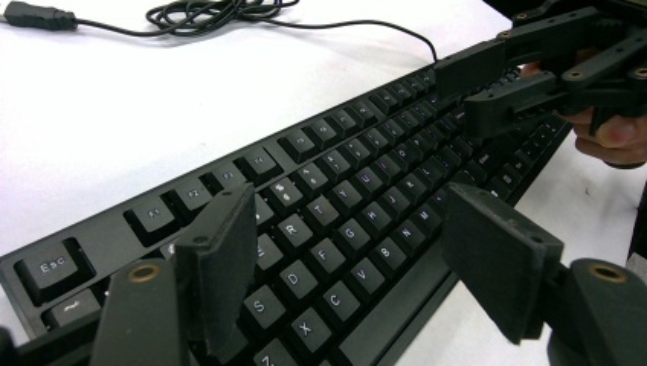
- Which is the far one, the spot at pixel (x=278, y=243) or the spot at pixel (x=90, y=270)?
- the spot at pixel (x=278, y=243)
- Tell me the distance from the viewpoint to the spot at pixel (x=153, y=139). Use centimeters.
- approximately 18.8 cm
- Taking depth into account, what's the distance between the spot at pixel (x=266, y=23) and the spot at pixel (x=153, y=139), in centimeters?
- approximately 16.0 cm
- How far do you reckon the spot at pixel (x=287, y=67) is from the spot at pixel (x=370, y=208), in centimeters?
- approximately 14.4 cm
